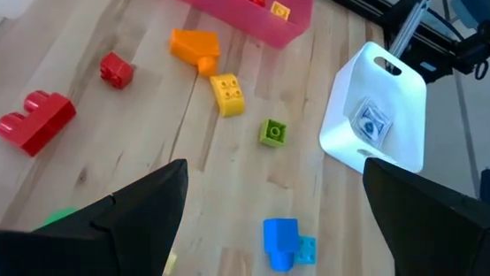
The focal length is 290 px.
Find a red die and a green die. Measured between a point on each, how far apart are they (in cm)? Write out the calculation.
Red die: at (118, 71), depth ≈ 33.2 cm
Green die: at (272, 129), depth ≈ 40.5 cm
Gap in the image plane ≈ 19.8 cm
Depth gap = 40.5 - 33.2 = 7.3 cm
Distance = √(gap in the image plane² + depth gap²) = √(19.8² + 7.3²) = 21.1 cm
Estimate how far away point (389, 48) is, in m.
0.625
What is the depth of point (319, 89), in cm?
49.9
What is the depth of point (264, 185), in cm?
39.0
